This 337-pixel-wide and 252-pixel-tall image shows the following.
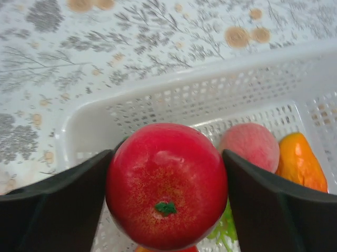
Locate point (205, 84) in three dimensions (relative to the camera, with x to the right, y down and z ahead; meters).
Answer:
(0.038, -0.047, 0.218)

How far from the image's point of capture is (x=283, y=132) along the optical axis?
0.996 ft

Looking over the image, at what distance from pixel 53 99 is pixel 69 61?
0.208 ft

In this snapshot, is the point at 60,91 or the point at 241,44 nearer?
the point at 60,91

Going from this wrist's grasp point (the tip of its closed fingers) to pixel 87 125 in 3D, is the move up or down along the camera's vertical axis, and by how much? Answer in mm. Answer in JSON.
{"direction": "up", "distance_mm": 22}

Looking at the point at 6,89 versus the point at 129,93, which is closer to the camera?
the point at 129,93

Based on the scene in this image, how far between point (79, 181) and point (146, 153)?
0.113 ft

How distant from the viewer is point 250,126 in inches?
9.67

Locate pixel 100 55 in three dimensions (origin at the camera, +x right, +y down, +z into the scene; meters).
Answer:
(-0.105, -0.114, 0.320)

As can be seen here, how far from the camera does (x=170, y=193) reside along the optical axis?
0.343 ft

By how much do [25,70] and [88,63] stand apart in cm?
9.6

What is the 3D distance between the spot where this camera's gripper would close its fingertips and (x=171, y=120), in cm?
13.0

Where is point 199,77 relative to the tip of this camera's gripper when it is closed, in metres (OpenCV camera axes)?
(0.033, -0.070, 0.059)

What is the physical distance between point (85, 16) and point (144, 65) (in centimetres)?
12.9

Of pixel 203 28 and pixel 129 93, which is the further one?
pixel 203 28

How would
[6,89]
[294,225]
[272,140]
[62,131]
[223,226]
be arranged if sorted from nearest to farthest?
[294,225], [62,131], [272,140], [223,226], [6,89]

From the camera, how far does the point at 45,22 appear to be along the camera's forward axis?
1.072 ft

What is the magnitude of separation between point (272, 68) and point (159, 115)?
138 millimetres

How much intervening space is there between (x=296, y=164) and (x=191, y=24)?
257mm

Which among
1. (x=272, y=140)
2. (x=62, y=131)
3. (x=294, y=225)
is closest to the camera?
(x=294, y=225)

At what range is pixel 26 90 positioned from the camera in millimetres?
307

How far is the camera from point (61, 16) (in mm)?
330

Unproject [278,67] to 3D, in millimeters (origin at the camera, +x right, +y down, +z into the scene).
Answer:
(121, -67, 226)

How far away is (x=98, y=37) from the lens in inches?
12.80

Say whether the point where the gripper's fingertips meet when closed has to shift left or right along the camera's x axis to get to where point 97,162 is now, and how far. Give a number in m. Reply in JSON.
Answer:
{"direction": "left", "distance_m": 0.040}

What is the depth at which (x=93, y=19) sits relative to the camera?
330 mm

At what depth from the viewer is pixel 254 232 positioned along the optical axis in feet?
0.308
